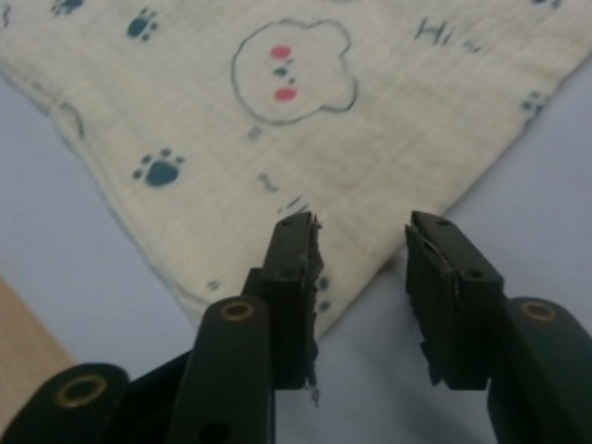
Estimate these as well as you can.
Please identify which of point column 565, row 158 and point column 148, row 28 is nearest the camera. -> point column 565, row 158
How far is point column 246, row 341 from me, looking through this camera? -> approximately 62 millimetres
From this vantage point, how far off is point column 8, row 365? -> approximately 137 millimetres
For this image, determine the depth of point column 56, row 41. -> approximately 186 millimetres
Depth of point column 383, row 185 from the viewer? -> approximately 117 millimetres
How far away does point column 21, row 287 sit from the point where this was shot? -> approximately 141 millimetres
